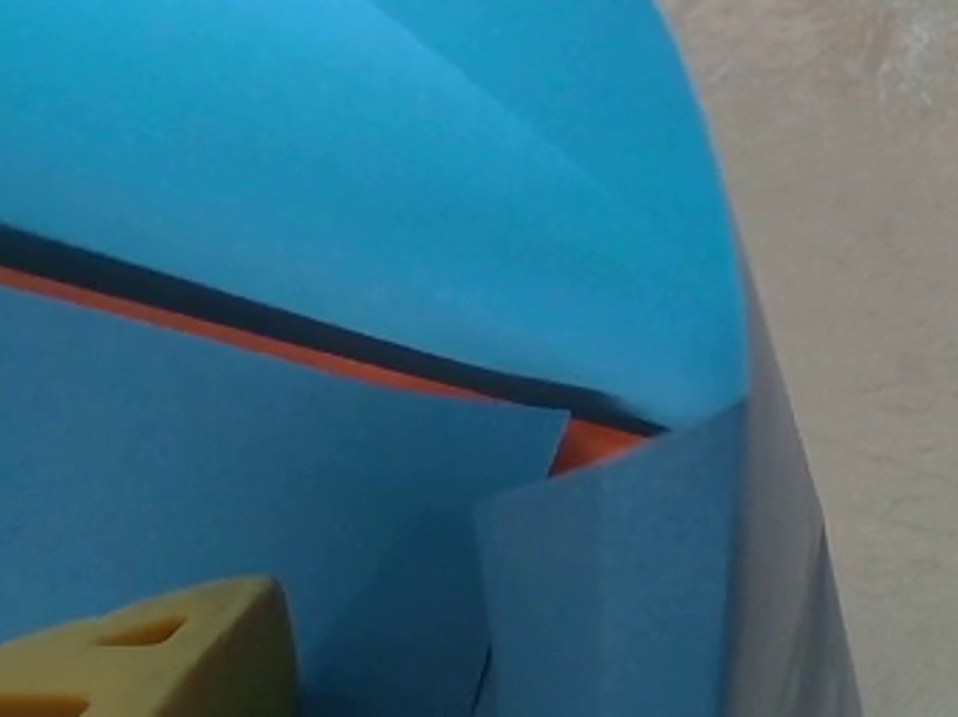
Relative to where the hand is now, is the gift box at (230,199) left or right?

Left.

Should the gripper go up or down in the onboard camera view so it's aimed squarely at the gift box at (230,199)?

Up.

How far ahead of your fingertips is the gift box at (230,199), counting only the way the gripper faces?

17 millimeters.

